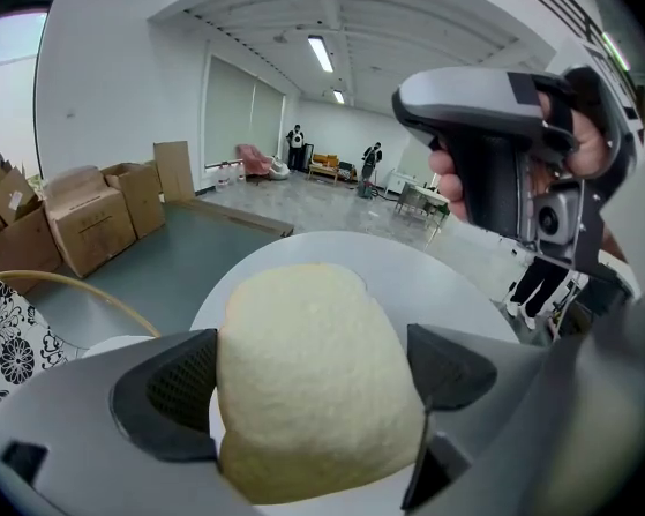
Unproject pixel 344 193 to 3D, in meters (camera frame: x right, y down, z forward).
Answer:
(0.594, -1.709, 4.424)

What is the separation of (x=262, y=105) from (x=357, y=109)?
10.591 ft

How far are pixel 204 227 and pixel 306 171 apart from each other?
5129 mm

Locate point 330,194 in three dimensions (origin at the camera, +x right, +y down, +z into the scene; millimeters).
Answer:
(207, -1545, 4077)

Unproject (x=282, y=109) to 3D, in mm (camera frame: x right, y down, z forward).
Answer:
(-1202, -4624, 4259)

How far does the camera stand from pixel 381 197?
16.277 ft

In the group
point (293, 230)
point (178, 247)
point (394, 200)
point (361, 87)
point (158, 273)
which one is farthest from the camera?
point (394, 200)

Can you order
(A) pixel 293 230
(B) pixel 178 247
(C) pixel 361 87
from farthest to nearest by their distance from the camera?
(C) pixel 361 87 → (A) pixel 293 230 → (B) pixel 178 247

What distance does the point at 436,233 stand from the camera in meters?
3.580

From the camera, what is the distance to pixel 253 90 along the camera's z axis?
9.155 ft

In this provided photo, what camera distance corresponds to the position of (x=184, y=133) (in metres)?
1.770

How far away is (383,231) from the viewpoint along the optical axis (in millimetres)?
3007

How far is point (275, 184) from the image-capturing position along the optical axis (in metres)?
3.921

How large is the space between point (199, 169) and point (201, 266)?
95.85 inches

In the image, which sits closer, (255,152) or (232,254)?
(232,254)

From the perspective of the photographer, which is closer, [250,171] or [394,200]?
[250,171]

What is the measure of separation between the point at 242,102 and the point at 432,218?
5500mm

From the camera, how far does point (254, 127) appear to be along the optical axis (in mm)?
3462

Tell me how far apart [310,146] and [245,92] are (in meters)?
2.936

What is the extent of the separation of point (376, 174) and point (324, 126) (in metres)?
2.543

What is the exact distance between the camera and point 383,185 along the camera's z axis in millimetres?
6006

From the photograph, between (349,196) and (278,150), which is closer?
(349,196)

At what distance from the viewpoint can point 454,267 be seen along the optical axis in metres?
2.553
